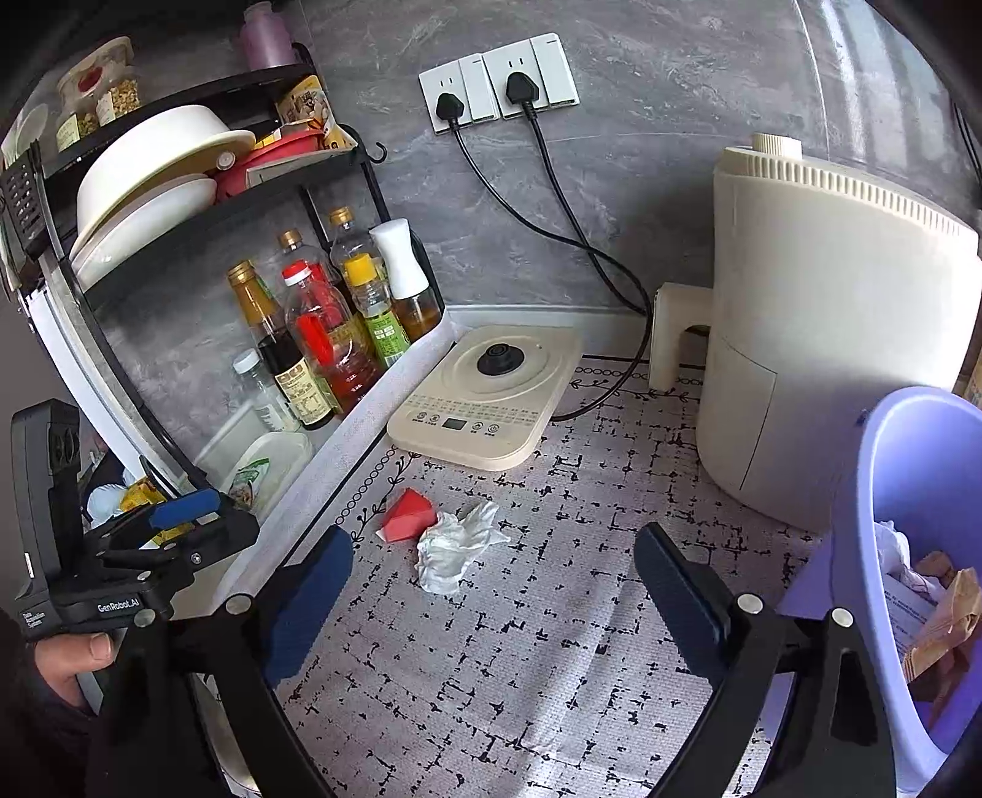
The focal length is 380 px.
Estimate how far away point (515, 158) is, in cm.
34.7
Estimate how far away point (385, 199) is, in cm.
45.2
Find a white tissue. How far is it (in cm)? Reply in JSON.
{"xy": [452, 544], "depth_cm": 28.9}
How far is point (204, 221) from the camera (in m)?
0.241
